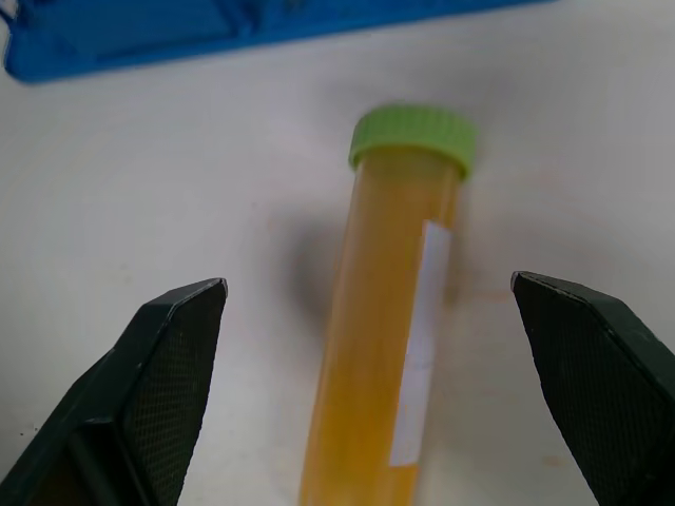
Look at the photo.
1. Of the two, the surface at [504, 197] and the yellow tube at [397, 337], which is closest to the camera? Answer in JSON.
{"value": "yellow tube at [397, 337]"}
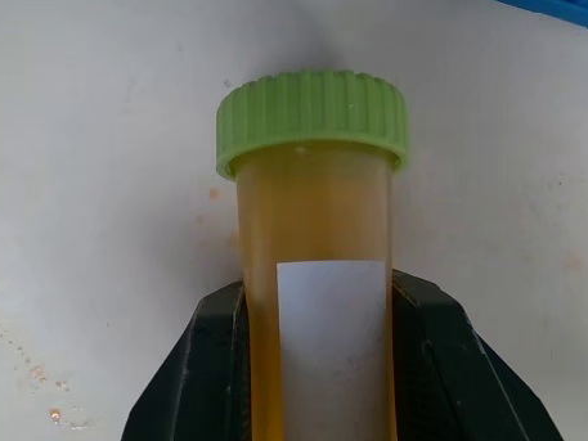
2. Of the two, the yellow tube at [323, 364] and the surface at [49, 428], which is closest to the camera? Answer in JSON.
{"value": "yellow tube at [323, 364]"}
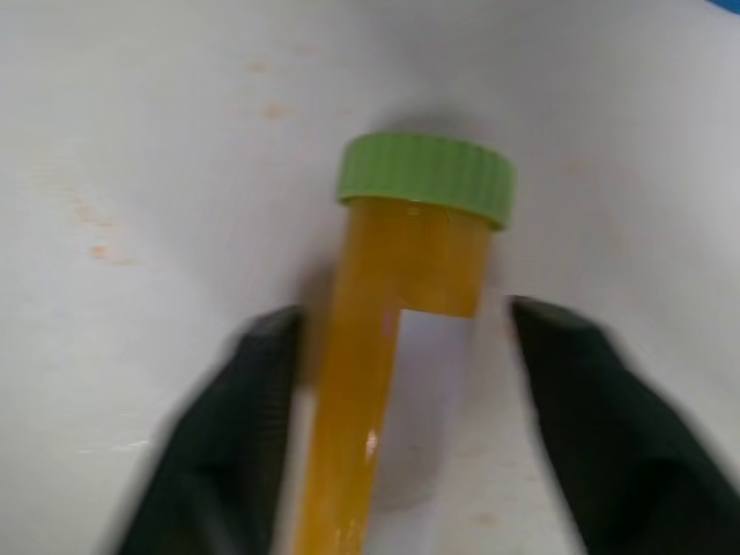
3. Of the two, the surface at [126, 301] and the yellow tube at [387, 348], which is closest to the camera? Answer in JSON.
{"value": "yellow tube at [387, 348]"}
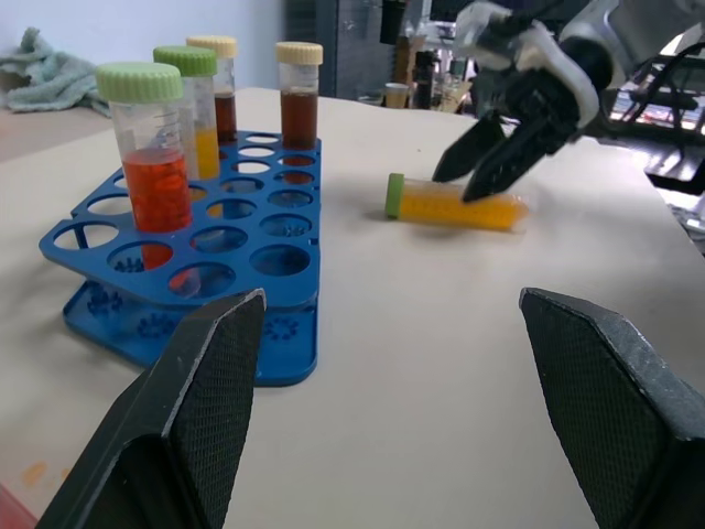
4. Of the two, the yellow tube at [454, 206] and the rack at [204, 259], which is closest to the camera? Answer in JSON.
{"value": "rack"}
